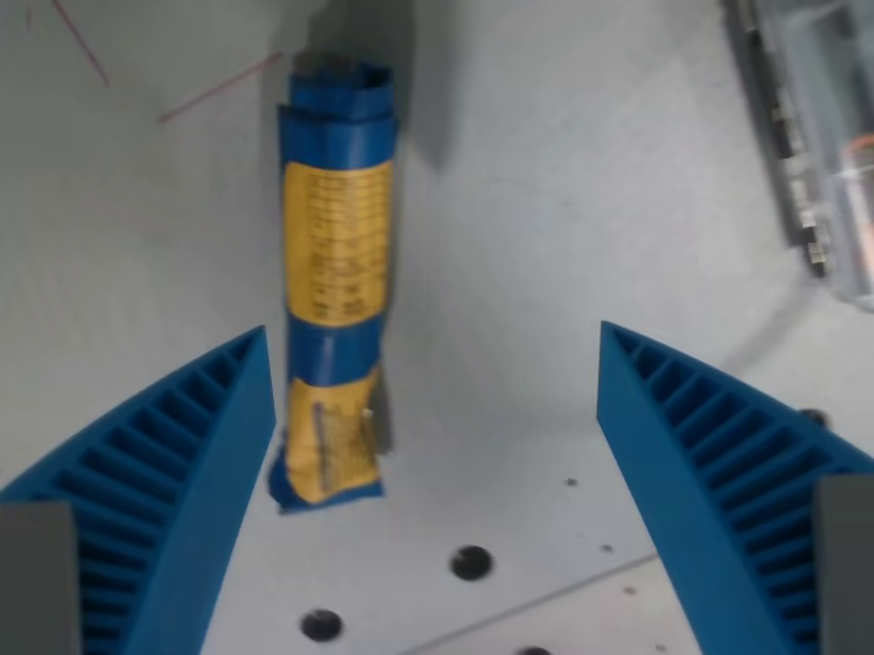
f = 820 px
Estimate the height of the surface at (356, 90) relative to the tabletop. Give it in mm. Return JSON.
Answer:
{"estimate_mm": 35}
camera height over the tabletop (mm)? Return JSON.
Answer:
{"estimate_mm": 270}
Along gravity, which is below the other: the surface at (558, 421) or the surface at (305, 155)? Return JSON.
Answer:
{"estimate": "surface at (558, 421)"}
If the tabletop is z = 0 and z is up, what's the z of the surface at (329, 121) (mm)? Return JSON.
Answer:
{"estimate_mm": 35}
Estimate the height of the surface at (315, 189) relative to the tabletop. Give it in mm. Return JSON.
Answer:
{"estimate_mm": 34}
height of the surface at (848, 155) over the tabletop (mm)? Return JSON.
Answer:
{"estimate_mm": 18}
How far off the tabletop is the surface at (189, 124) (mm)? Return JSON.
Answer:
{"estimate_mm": 0}
